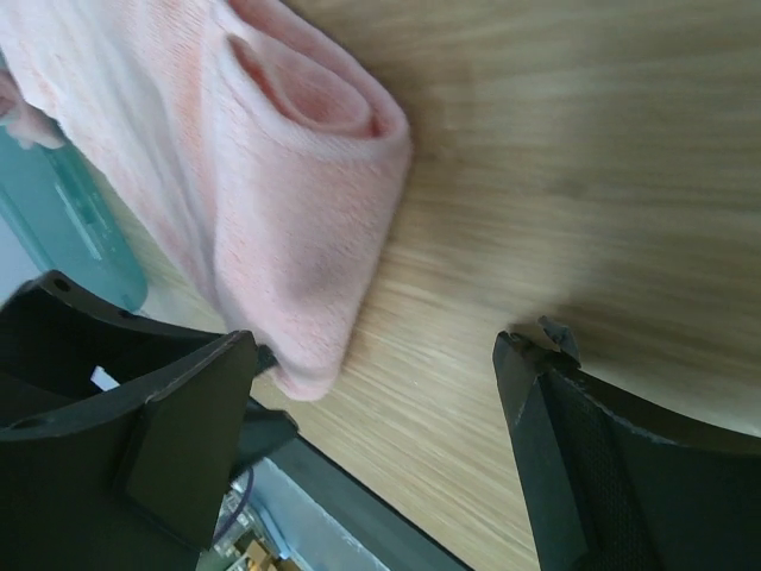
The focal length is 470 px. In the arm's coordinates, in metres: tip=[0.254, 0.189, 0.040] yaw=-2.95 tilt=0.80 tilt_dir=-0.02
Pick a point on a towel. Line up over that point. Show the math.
Towel: pixel (257, 151)
Spot straight below the gripper: (434, 297)
Offset right in the image ~ -0.037 m
Offset up in the image ~ 0.055 m
Image right, in the arm's axes = (cos(yaw), sin(yaw)) = (cos(-2.95), sin(-2.95)) = (-0.982, -0.190)
Image up, in the arm's axes = (-sin(yaw), cos(yaw)) = (0.190, -0.982)
Move = offset right * image right + offset up * image up = -0.037 * (-0.982, -0.190) + 0.055 * (0.190, -0.982) = (0.047, -0.047) m
New position = tip + move = (0.254, 0.189) + (0.047, -0.047) = (0.301, 0.142) m
Length of the move = sqrt(0.047**2 + (-0.047)**2) = 0.066 m
Lined up already (within 0.02 m)? 0.066 >= 0.02, so no
